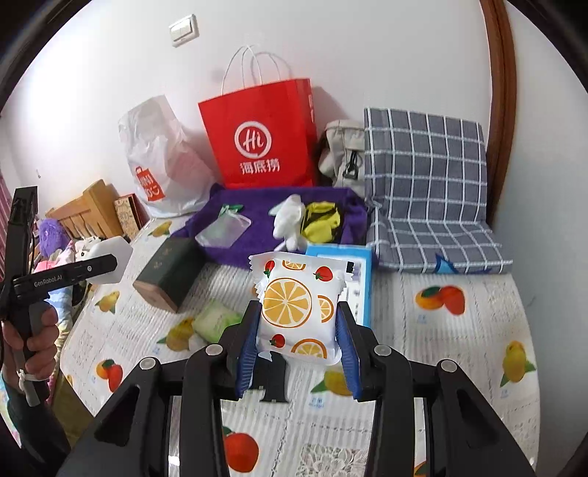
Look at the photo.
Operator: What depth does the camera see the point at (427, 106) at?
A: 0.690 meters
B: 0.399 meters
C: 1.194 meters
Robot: B: 0.399 meters
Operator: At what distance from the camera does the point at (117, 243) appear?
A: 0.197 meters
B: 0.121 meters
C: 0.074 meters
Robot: A: 0.197 meters
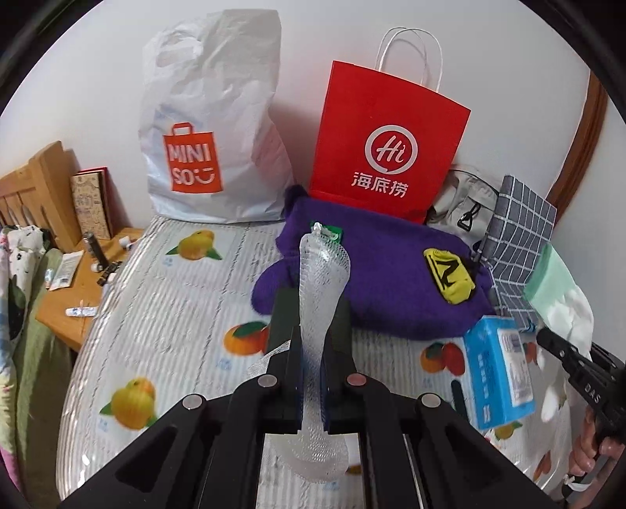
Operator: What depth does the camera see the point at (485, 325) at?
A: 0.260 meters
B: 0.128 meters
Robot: A: 0.260 meters
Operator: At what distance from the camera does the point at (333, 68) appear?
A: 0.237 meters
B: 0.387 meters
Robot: A: 0.237 meters
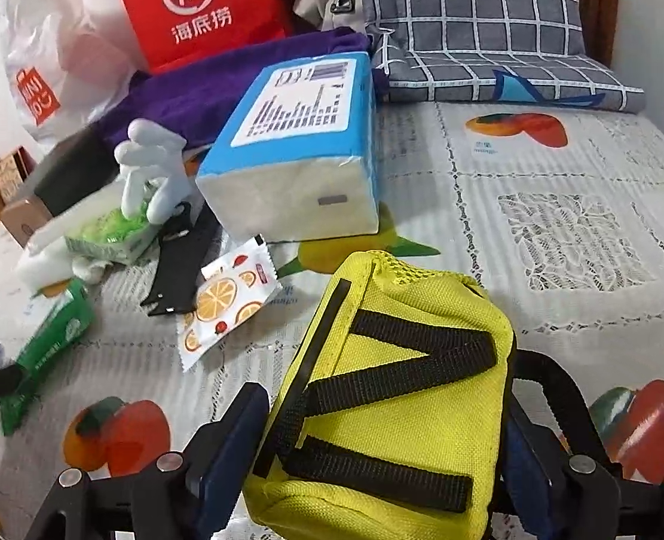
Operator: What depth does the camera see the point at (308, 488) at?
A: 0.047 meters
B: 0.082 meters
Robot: B: 0.082 meters
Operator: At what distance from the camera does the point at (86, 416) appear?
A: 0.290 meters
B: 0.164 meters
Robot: B: 0.164 meters
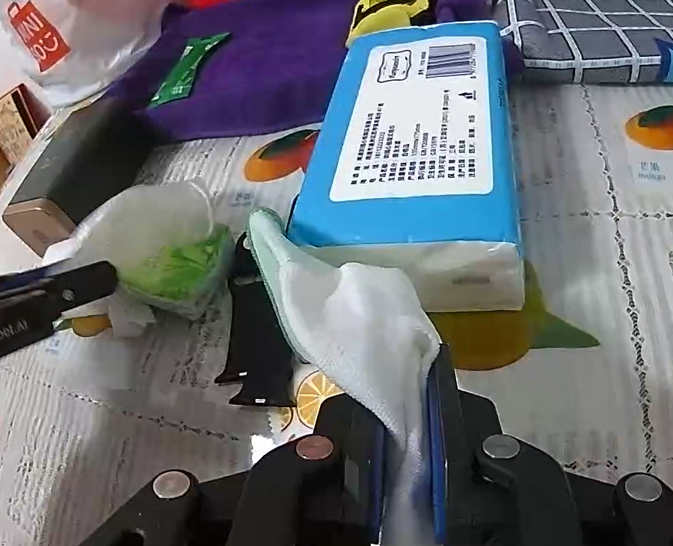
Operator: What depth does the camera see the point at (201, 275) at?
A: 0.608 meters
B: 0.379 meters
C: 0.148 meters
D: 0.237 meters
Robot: D: 0.237 meters
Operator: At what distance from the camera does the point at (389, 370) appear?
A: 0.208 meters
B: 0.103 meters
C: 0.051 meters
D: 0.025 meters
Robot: B: 0.103 meters
